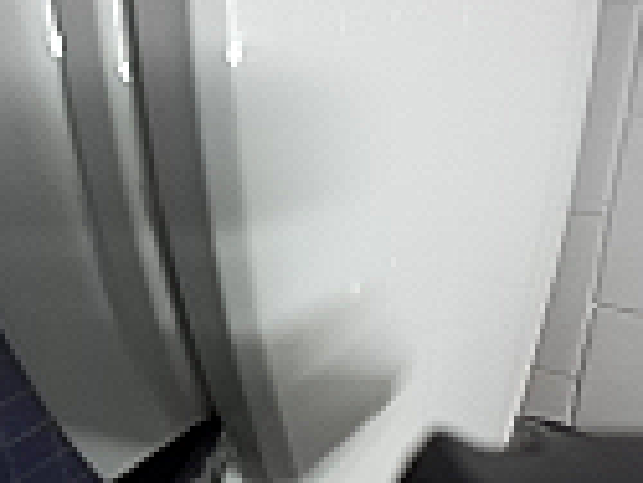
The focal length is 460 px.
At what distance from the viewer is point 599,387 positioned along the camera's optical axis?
1.422 feet

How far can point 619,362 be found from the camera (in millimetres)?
420

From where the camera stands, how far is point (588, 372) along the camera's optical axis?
43.6 cm

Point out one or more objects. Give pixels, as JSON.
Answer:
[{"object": "lid", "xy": [408, 192]}]

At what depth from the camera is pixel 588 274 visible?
1.373 feet

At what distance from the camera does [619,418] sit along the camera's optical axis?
43.0 centimetres

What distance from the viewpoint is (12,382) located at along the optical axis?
47.9 centimetres

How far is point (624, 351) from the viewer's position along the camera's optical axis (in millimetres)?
416

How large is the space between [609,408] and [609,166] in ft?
0.71

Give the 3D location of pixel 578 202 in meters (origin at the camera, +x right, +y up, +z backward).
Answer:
(0.217, 0.032, -0.412)

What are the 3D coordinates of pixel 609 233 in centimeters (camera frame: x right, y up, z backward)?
(23.8, 0.6, -40.3)

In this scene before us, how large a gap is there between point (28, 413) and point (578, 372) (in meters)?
0.58

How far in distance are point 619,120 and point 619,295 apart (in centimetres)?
14.4

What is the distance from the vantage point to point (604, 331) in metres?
0.42
